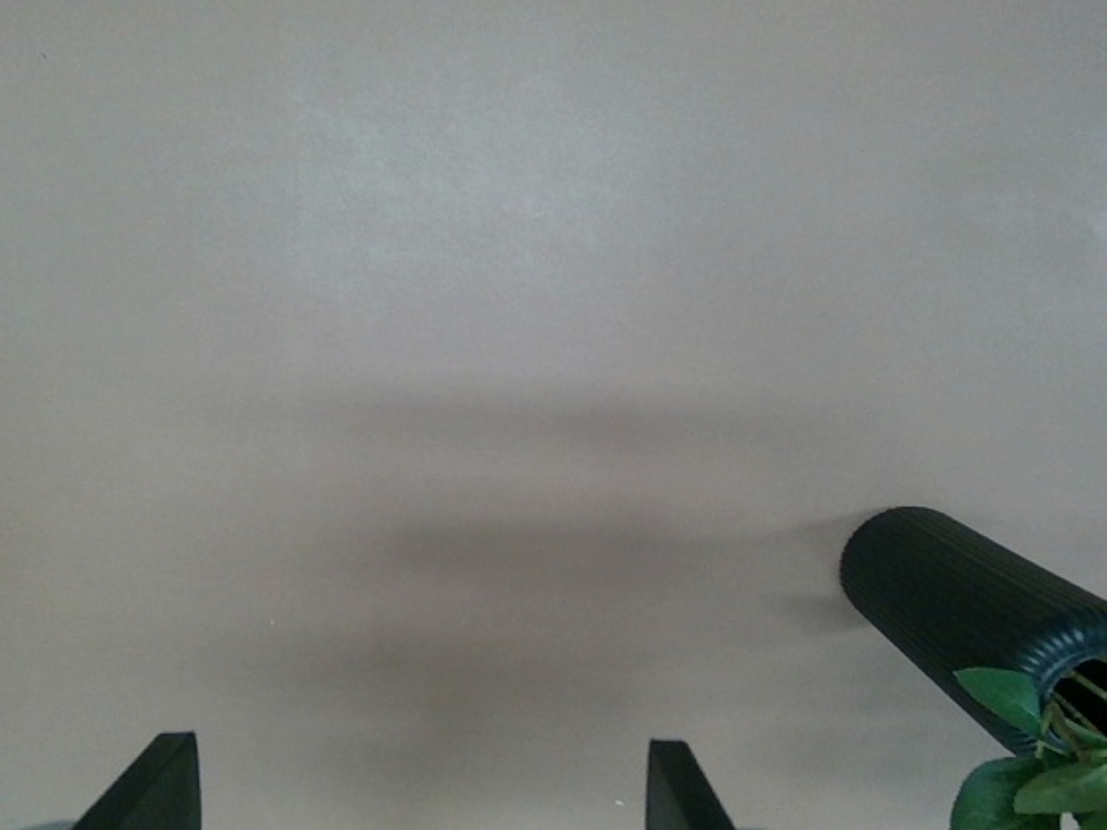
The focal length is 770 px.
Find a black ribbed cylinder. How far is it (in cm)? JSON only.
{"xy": [952, 596], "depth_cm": 45.5}
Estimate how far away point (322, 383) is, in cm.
55.4
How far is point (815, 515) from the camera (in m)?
0.57
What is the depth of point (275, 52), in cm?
50.0
